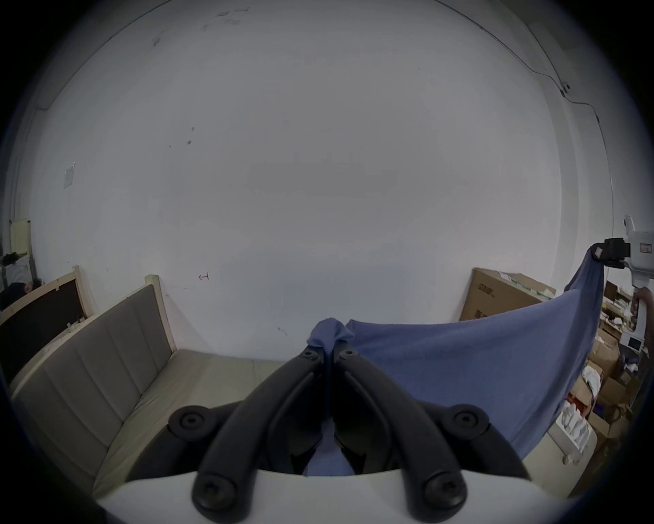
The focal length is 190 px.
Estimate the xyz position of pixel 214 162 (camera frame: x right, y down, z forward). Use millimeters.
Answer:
(-407, -359, 561)

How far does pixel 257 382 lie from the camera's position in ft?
2.181

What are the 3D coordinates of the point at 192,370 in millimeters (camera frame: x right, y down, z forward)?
(-597, 480, 638)

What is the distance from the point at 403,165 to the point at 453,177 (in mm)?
233

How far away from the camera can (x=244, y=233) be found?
24.99 inches

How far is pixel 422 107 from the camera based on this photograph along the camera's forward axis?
1.781 ft

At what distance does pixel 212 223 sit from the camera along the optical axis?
61.6 centimetres

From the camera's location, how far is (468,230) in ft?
2.249

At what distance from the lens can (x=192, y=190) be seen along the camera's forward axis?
0.577m

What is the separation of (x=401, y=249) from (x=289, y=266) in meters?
0.415

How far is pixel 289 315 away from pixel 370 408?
700 mm

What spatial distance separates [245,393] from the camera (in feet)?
1.958

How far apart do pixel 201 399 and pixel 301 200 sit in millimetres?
836

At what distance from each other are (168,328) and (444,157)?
1.433 metres

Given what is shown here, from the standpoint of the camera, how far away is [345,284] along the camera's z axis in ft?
2.320

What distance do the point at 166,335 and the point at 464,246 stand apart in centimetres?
142.4

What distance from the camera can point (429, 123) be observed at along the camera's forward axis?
1.846 feet

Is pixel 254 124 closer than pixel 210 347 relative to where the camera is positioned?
Yes

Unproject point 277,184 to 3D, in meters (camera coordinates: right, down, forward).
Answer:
(-0.167, -0.264, 0.602)
